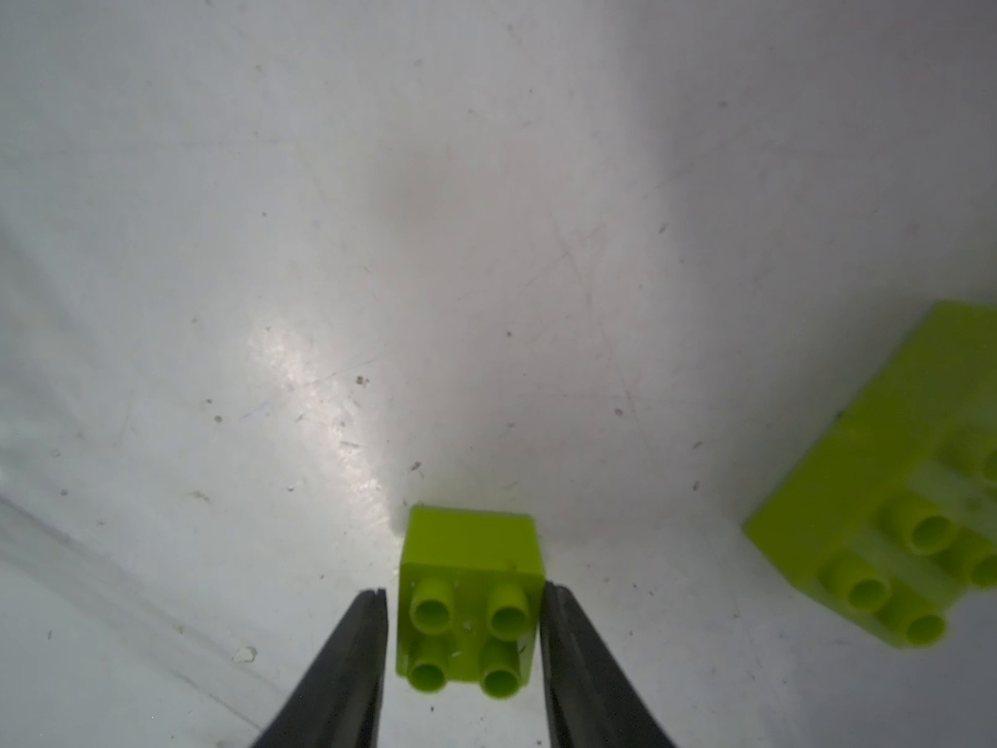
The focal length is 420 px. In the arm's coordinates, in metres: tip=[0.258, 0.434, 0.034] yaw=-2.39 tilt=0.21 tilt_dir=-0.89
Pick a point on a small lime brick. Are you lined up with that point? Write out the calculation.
Small lime brick: at (471, 572)
Where the gripper would land: (464, 613)
Offset right in the image ~ 0.001 m
Offset up in the image ~ 0.013 m
Image right, in the arm's axes = (cos(yaw), sin(yaw)) = (cos(-2.39), sin(-2.39)) = (-0.731, -0.683)
Image up, in the arm's axes = (-sin(yaw), cos(yaw)) = (0.683, -0.731)
Move = offset right * image right + offset up * image up = 0.001 * (-0.731, -0.683) + 0.013 * (0.683, -0.731) = (0.008, -0.010) m
New position = tip + move = (0.258, 0.434) + (0.008, -0.010) = (0.266, 0.424) m
Distance to move = sqrt(0.008**2 + (-0.010)**2) = 0.013 m
Lined up (within 0.02 m)? 0.013 < 0.02, so yes
